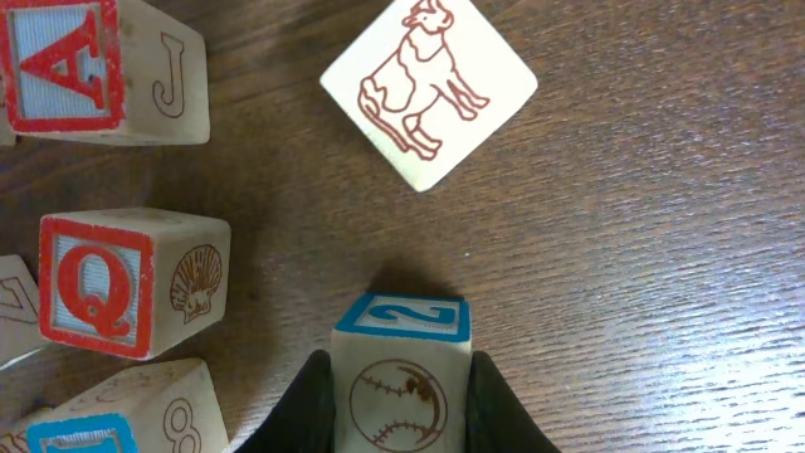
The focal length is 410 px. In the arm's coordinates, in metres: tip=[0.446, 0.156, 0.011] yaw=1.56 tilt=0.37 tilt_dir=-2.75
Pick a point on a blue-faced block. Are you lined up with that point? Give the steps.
Blue-faced block: pixel (400, 347)
Going straight down, the gripper lands at: (398, 374)
Gap right in the picture ≈ 0.003 m
Gap up in the picture ≈ 0.012 m
Picture right, in the arm's axes = (cos(yaw), sin(yaw)) = (cos(1.56), sin(1.56)) = (0.011, 1.000)
Picture up, in the arm's axes = (-sin(yaw), cos(yaw)) = (-1.000, 0.011)
Move = gap right * picture right + gap up * picture up = 0.003 * (0.011, 1.000) + 0.012 * (-1.000, 0.011) = (-0.012, 0.003) m
Goal = tip + move = (0.446, 0.156) + (-0.012, 0.003) = (0.434, 0.159) m
Distance to move = sqrt((-0.012)^2 + 0.003^2) = 0.012 m
Lined up (within 0.02 m)? 0.012 < 0.02, so yes
